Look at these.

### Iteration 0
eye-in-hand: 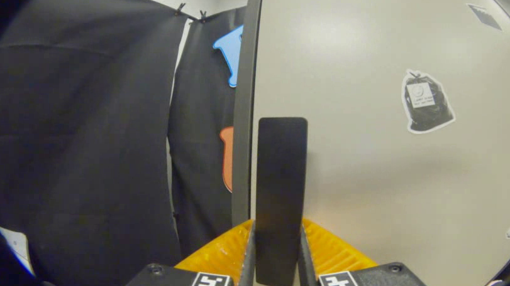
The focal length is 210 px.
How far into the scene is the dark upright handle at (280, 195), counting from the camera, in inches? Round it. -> About 4 inches

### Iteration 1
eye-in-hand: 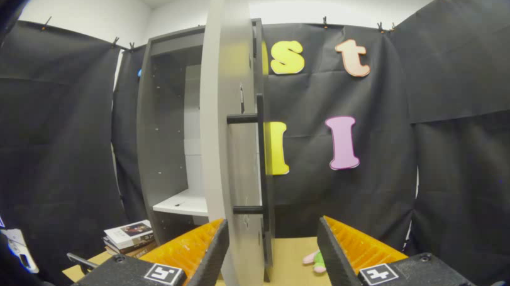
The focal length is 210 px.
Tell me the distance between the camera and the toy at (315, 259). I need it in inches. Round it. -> About 24 inches
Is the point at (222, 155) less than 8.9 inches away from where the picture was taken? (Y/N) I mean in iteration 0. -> N
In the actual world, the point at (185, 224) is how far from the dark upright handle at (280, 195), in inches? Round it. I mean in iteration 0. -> About 19 inches
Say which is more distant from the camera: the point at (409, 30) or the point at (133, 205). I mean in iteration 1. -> The point at (133, 205)
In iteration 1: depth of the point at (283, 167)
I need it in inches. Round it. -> About 37 inches
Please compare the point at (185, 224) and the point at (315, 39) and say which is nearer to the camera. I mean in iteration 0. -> The point at (315, 39)
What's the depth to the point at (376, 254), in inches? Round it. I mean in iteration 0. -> About 4 inches
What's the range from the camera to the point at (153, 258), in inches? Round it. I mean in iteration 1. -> About 3 inches
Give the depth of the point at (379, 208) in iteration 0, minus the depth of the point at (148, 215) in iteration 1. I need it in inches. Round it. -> -16 inches
